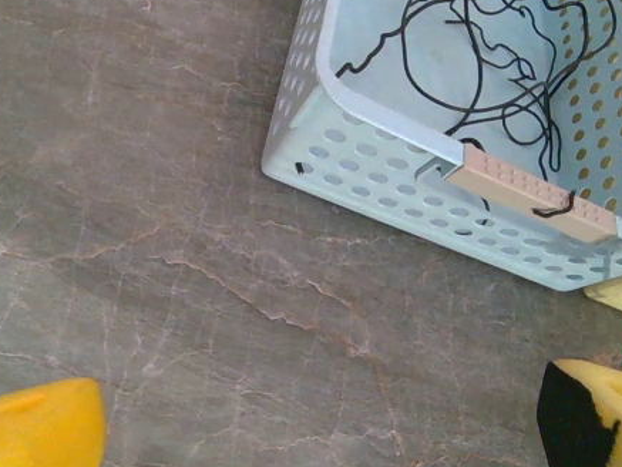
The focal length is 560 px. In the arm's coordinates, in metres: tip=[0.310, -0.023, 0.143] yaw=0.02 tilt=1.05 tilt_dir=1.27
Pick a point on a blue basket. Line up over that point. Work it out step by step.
Blue basket: pixel (359, 141)
Going straight down, the gripper lands at: (142, 449)
Gap right in the image ~ 0.055 m
Gap up in the image ~ 0.109 m
Image right, in the arm's axes = (cos(yaw), sin(yaw)) = (cos(0.02), sin(0.02)) = (1.000, 0.020)
Image up, in the arm's axes = (-sin(yaw), cos(yaw)) = (-0.020, 1.000)
Move = gap right * image right + gap up * image up = 0.055 * (1.000, 0.020) + 0.109 * (-0.020, 1.000) = (0.053, 0.110) m
Goal = tip + move = (0.310, -0.023) + (0.053, 0.110) = (0.363, 0.087) m
Length of the move = sqrt(0.053**2 + 0.110**2) = 0.122 m
Lined up to begin with (within 0.02 m)? 0.122 >= 0.02, so no
